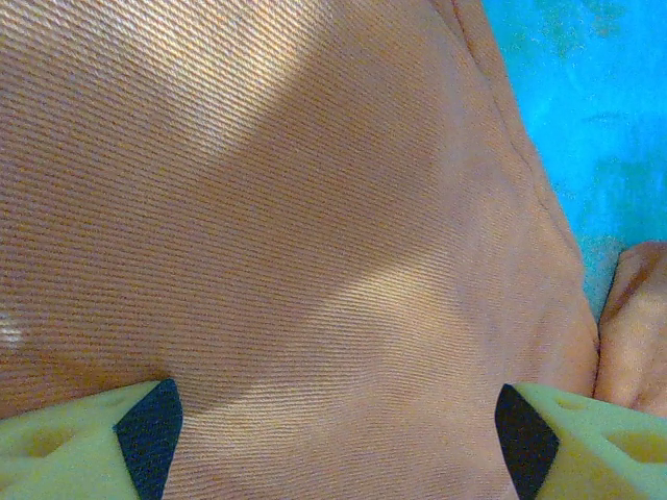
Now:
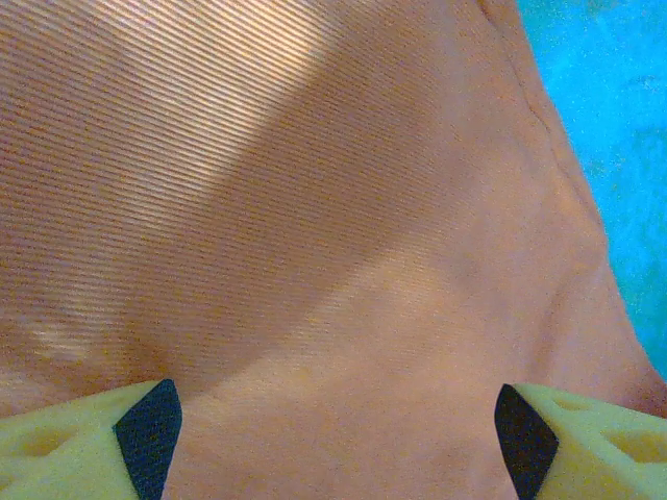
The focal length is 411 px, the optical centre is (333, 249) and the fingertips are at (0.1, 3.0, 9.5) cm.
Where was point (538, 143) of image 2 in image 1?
[523, 182]
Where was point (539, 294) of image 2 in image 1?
[526, 317]
